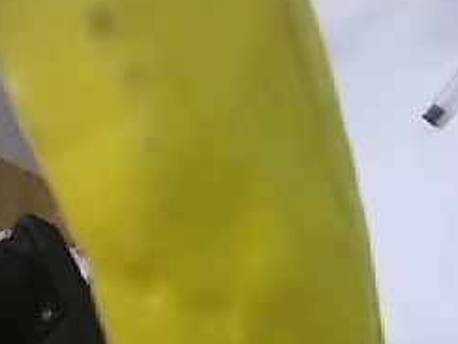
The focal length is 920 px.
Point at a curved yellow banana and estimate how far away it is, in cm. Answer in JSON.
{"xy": [152, 29], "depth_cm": 7.8}
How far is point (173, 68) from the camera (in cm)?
8.0
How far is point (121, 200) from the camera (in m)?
0.083
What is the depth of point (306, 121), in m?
0.087
